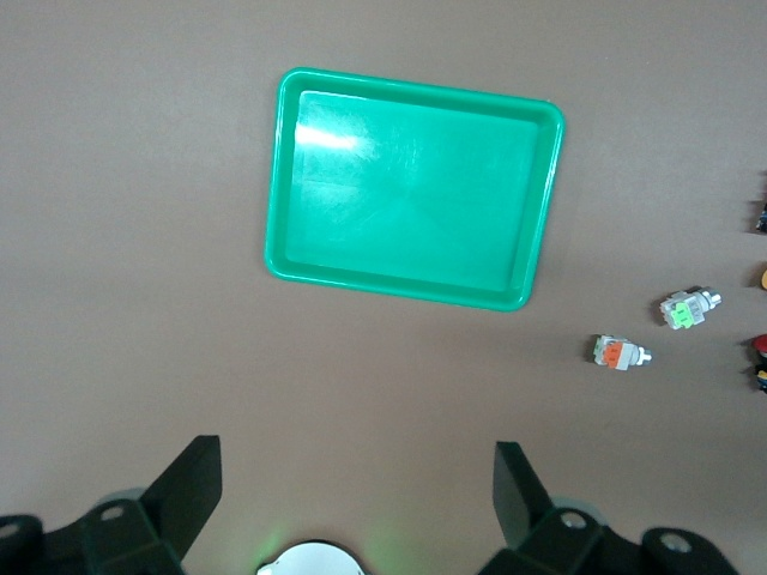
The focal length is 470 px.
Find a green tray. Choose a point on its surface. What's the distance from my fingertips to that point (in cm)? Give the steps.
Where the fingertips would meet: at (358, 468), depth ≈ 16.4 cm
Green tray: at (414, 188), depth ≈ 57.9 cm
Ahead = object depth − fingertip depth = 57.9 − 16.4 = 41.5 cm
Right of the fingertips ≈ 4.4 cm
Down from the fingertips ≈ -19.2 cm
Total distance = √(ahead² + right² + down²) = √(41.5² + 4.4² + (-19.2)²) = 45.9 cm
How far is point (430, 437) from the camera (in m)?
0.66
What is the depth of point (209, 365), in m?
0.64
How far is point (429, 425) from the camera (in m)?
0.65
